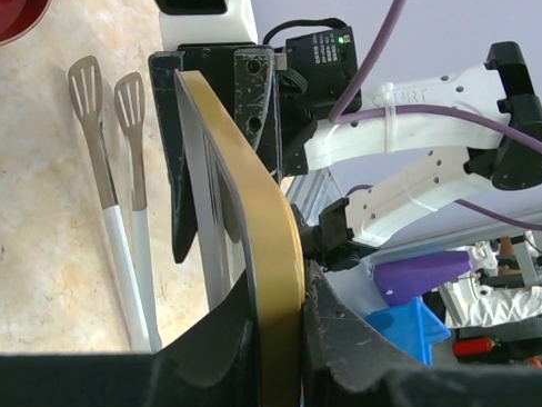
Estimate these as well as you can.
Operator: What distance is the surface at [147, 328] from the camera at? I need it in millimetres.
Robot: 471
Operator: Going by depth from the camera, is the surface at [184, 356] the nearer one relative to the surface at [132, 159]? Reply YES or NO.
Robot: YES.
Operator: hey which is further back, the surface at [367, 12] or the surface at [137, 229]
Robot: surface at [367, 12]
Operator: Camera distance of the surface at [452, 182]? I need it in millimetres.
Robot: 506
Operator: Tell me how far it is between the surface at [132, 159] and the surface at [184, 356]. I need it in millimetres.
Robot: 466
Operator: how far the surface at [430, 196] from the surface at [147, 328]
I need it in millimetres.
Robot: 335
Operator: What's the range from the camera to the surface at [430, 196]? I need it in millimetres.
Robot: 537
